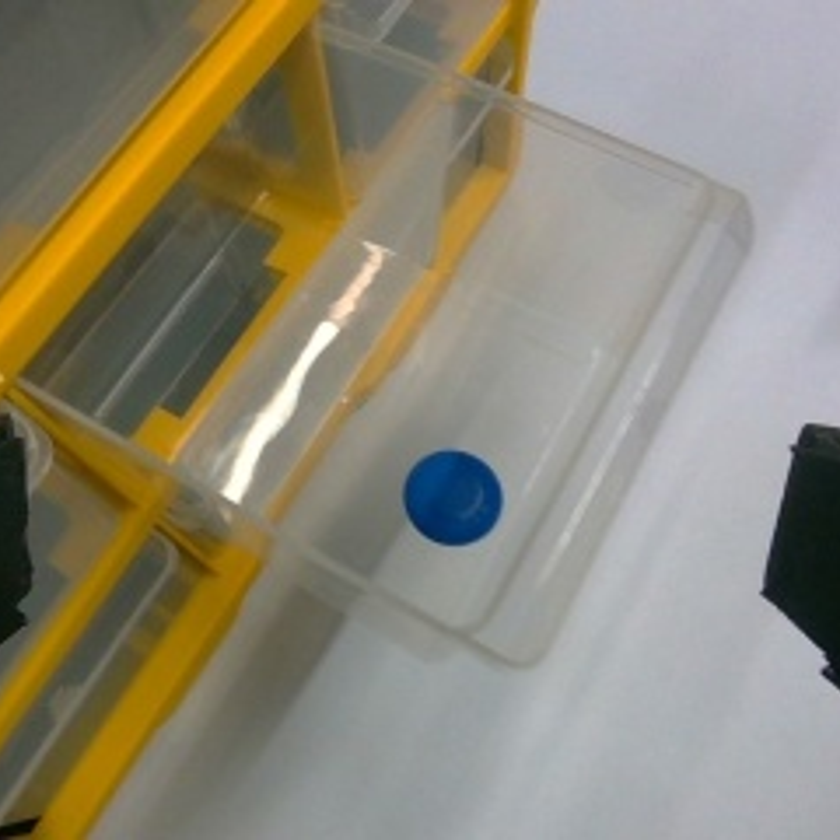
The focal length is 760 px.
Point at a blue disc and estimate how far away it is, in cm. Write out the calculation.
Position in the image: (453, 488)
Edges: (404, 498), (502, 498)
Apparent size = 502 − 404 = 98 px
Real size ≈ 2.8 cm
Distance = focal length × real size / apparent size = 760 × 2.8 / 98 = 21.7 cm
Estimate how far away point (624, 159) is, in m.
0.17
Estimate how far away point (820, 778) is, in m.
0.28
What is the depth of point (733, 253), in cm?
16.5
